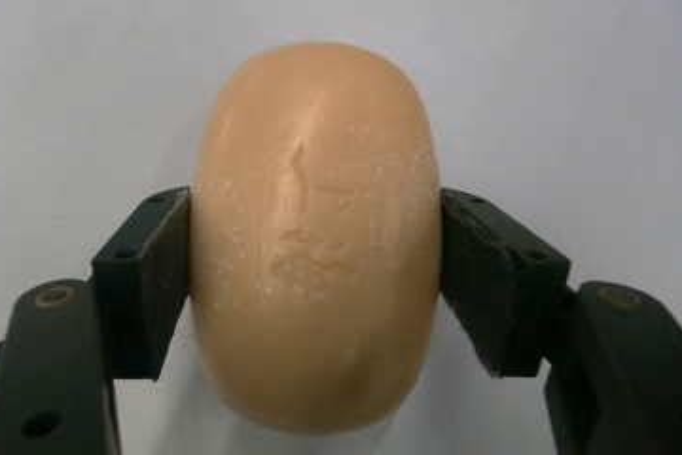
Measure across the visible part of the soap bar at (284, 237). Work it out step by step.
Actual span ≈ 5.7 cm
Edges: (190, 237), (438, 237)
Span in the image = 438 - 190 = 248 px
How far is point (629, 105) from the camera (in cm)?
12.8
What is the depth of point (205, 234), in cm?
9.2
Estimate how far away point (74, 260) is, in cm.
12.8
